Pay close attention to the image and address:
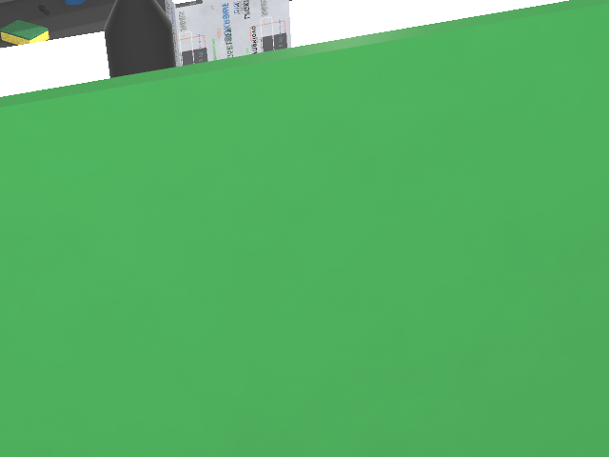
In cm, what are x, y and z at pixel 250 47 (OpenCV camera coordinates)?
(-7.6, -25.6, 217.6)

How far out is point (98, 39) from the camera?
98.22 inches

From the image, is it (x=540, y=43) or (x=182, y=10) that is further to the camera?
(x=182, y=10)

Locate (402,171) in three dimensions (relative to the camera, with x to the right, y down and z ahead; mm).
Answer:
(94, -55, 1488)

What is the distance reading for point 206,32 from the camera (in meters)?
2.144

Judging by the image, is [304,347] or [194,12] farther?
[194,12]

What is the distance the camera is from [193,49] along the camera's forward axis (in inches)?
84.65

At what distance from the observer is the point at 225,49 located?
216.5 centimetres

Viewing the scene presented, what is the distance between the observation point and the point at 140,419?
155.5 centimetres

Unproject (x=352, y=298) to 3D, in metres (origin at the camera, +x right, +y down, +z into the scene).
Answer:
(0.048, 0.070, 1.551)

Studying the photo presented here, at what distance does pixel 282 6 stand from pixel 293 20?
36.3 centimetres

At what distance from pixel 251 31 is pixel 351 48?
0.780 m

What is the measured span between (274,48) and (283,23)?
39 millimetres

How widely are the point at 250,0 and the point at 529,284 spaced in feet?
2.365

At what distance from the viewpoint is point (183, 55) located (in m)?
2.150

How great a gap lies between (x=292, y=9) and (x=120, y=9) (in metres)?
0.646

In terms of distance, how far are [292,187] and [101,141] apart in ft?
0.633

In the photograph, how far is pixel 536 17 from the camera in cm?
144.0

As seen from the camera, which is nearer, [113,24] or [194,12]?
[113,24]

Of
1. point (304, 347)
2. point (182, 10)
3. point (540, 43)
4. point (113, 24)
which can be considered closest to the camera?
point (540, 43)

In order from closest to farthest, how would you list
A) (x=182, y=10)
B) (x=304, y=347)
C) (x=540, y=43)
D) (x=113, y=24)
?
1. (x=540, y=43)
2. (x=304, y=347)
3. (x=113, y=24)
4. (x=182, y=10)

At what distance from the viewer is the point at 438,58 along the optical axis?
1.433m

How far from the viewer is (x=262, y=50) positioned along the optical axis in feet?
7.169
